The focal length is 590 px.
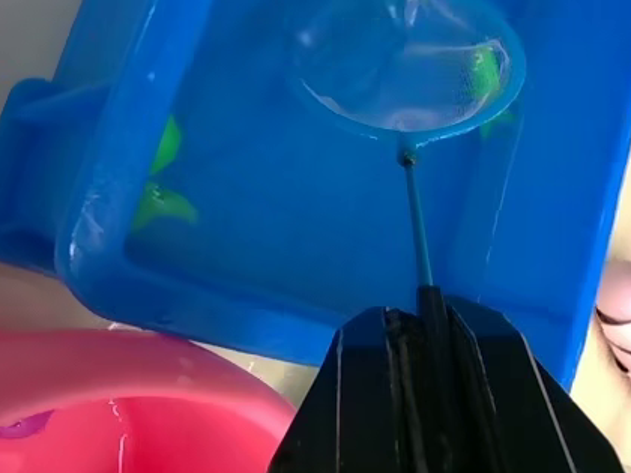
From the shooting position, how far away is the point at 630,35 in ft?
0.749

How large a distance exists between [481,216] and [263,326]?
5.78 inches

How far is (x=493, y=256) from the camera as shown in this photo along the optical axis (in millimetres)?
241

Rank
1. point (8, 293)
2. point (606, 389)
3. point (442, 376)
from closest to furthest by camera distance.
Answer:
point (442, 376), point (8, 293), point (606, 389)

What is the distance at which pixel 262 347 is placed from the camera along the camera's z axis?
13.1cm

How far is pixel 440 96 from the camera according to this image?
0.615 feet

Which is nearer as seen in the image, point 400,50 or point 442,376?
point 442,376

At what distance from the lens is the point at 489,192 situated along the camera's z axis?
0.249m

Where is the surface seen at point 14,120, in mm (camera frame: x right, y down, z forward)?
(-71, -27, 149)

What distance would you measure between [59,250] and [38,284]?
0.061 m

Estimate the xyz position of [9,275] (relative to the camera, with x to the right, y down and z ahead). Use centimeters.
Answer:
(-7.6, 1.0, 15.4)

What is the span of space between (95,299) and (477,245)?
0.177 meters

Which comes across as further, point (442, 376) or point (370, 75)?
point (370, 75)

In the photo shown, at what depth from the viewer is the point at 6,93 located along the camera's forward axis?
15.1 cm

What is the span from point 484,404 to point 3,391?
68 millimetres

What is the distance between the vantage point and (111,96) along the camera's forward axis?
0.107 metres

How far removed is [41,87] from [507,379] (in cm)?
13.6

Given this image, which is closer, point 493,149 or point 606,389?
point 493,149

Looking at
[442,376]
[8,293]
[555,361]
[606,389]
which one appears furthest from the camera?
[606,389]

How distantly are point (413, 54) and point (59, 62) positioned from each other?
10.4 cm

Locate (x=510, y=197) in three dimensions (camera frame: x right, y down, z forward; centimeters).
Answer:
(8.2, -1.7, 24.3)

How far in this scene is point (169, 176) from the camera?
0.177 m

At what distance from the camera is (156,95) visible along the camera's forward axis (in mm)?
112
